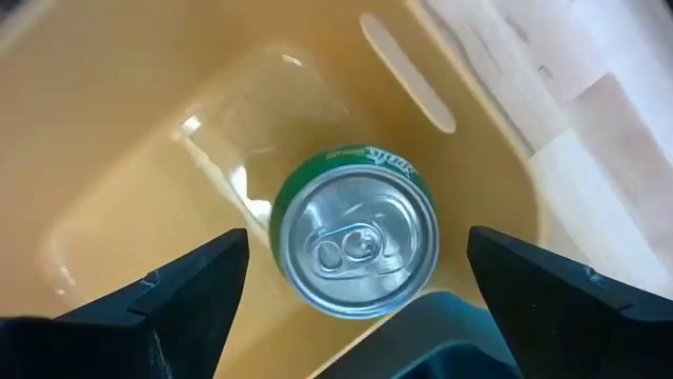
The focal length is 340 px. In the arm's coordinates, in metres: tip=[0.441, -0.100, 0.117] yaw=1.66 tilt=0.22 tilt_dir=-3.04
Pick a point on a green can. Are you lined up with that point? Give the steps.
Green can: pixel (353, 231)
Spot straight below the gripper: (365, 239)
Offset right in the picture ≈ -0.004 m
Offset up in the picture ≈ 0.002 m
Picture right, in the arm's axes = (cos(yaw), sin(yaw)) = (cos(1.66), sin(1.66)) = (-0.089, 0.996)
Picture up, in the arm's axes = (-sin(yaw), cos(yaw)) = (-0.996, -0.089)
Move = offset right × picture right + offset up × picture up = -0.004 × (-0.089, 0.996) + 0.002 × (-0.996, -0.089) = (-0.002, -0.004) m
Target = tip + move = (0.441, -0.100) + (-0.002, -0.004) = (0.439, -0.104) m
Length of the move = √((-0.002)² + (-0.004)²) = 0.004 m
Lined up (within 0.02 m)? 0.004 < 0.02, so yes
